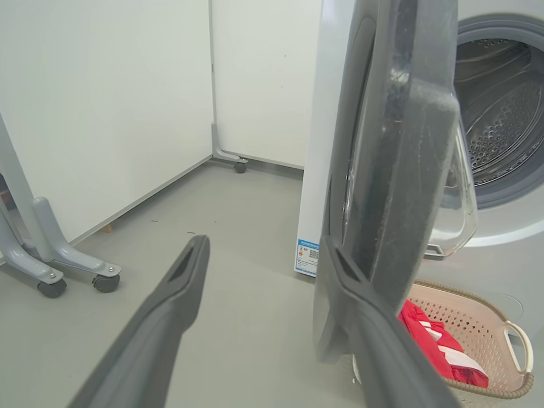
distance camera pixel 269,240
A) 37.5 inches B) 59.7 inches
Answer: A
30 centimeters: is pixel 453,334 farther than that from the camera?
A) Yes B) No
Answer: A
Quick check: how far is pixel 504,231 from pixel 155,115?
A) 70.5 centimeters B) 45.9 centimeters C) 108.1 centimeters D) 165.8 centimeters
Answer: C
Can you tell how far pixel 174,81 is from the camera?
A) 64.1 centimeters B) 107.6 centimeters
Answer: B
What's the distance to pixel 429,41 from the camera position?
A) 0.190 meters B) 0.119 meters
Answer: B
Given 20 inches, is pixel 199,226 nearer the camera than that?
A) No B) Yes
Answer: A
